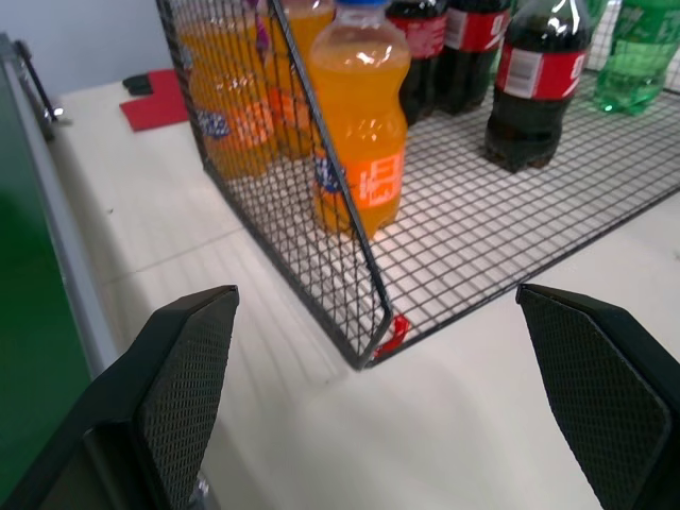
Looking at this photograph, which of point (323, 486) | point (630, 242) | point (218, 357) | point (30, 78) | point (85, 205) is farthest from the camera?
point (30, 78)

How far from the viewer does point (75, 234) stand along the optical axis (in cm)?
21.6

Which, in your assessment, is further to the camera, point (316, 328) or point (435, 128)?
point (435, 128)

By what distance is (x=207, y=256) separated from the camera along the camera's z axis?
0.29 meters

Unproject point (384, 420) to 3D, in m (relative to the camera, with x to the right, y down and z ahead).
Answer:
(0.022, 0.079, 0.205)

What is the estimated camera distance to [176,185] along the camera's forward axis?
359 millimetres

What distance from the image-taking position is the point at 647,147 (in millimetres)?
379

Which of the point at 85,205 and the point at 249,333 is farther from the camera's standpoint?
the point at 85,205

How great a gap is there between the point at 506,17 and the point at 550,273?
24.9cm

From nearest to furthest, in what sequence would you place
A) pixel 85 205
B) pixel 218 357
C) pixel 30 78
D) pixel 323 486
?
pixel 218 357
pixel 323 486
pixel 85 205
pixel 30 78

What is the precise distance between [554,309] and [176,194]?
324mm

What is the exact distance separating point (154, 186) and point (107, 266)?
9.7 centimetres

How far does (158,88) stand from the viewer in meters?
0.51

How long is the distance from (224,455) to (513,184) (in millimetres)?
290

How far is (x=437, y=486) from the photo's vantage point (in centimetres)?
18.2

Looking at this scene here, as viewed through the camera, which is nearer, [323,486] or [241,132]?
[323,486]

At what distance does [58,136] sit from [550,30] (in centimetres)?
46.3

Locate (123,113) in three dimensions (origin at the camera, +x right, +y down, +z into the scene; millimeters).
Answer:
(-242, -165, 466)

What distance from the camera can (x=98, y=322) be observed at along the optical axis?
16.6 centimetres

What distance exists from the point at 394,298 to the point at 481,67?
0.890ft

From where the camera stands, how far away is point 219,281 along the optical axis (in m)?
0.28

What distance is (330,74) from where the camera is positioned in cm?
22.2

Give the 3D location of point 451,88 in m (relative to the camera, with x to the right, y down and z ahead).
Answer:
(0.113, -0.172, 0.417)
